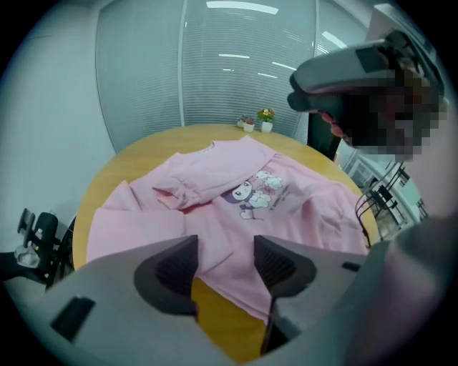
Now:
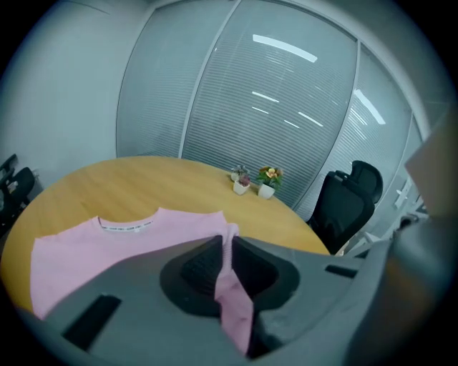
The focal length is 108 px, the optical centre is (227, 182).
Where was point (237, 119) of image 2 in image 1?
[224, 80]
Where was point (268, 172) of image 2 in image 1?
[264, 112]
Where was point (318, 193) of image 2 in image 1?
[306, 126]
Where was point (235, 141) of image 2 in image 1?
[228, 99]
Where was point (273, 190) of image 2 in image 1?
[271, 125]
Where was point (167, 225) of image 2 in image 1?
[222, 143]
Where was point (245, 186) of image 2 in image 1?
[252, 125]
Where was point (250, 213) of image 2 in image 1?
[261, 136]
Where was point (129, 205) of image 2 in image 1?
[189, 144]
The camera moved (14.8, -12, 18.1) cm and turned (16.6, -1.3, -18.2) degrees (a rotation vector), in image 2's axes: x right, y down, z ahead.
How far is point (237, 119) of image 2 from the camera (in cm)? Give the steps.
In image 1: (224, 80)
Lens distortion: too large to triangulate
Depth: about 69.0 cm
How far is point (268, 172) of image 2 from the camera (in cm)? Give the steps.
In image 1: (264, 112)
Lens distortion: too large to triangulate
Depth: about 45.2 cm
